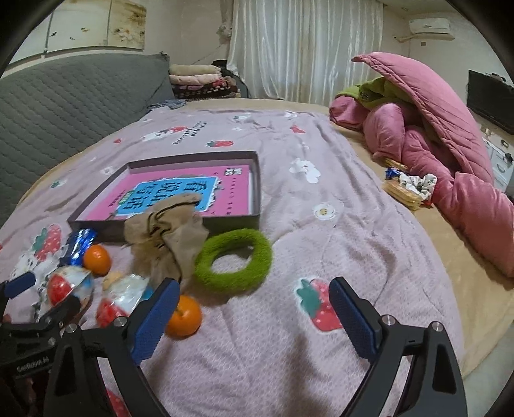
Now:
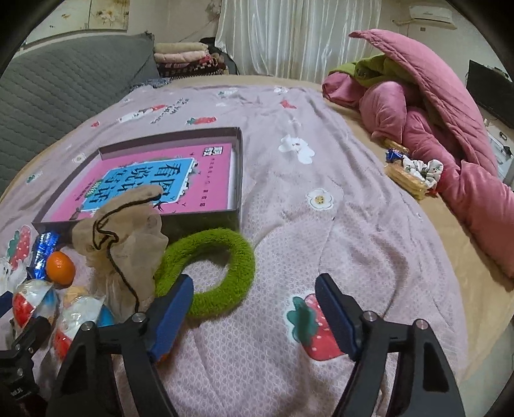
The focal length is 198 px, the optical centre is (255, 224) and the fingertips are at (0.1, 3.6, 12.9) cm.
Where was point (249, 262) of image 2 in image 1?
[268, 251]
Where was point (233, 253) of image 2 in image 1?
[255, 246]
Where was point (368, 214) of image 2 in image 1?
[365, 222]
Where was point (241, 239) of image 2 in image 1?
[262, 236]
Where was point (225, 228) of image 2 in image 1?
[250, 228]
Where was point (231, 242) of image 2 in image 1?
[254, 237]
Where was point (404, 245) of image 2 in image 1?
[395, 246]
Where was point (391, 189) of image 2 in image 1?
[386, 202]
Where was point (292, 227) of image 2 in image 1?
[301, 232]
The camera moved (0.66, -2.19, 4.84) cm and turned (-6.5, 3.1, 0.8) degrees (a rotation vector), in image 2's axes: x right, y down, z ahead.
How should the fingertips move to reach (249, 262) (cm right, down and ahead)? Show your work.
In image 1: (268, 251)
Lens distortion: small
With the camera's turn undone = (268, 251) rotated by (6.5, -3.1, -0.8) degrees = (257, 228)
Disparity in y = 228 - 262 = -34 px
Pixels from centre = 228 - 224 = 4 px
Depth = (focal length × move down - pixels from centre × move ahead) / disparity = (198 × (-2.19) - 4 × 4.84) / (-34) = (-433.62 - 19.36) / (-34) = -452.98 / (-34) = 13.3 cm
Right of the camera = (x - centre x) × depth / focal length = (249 - 255) × 13.3 / 198 = -0.4 cm
Down from the camera = (y - centre y) × depth / focal length = (262 - 224) × 13.3 / 198 = 2.6 cm
Offset = (right, down, depth) - fingertips = (-0.4, 2.6, 13.3) - (0.1, 3.6, 12.9) = (-0.5, -1.0, 0.4) cm
Is that point where the fingertips would close? maybe
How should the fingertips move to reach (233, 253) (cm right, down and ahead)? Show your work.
In image 1: (255, 246)
Lens distortion: small
With the camera's turn undone = (255, 246) rotated by (6.5, -3.1, -0.8) degrees = (244, 224)
Disparity in y = 224 - 253 = -29 px
Pixels from centre = 224 - 224 = 0 px
Depth = (focal length × move down - pixels from centre × move ahead) / disparity = (198 × (-2.19) - 0 × 4.84) / (-29) = (-433.62 - 0) / (-29) = -433.62 / (-29) = 15.0 cm
Right of the camera = (x - centre x) × depth / focal length = (233 - 255) × 15.0 / 198 = -1.7 cm
Down from the camera = (y - centre y) × depth / focal length = (253 - 224) × 15.0 / 198 = 2.2 cm
Offset = (right, down, depth) - fingertips = (-1.7, 2.2, 15.0) - (0.1, 3.6, 12.9) = (-1.8, -1.4, 2.1) cm
Is that point where the fingertips would close? no
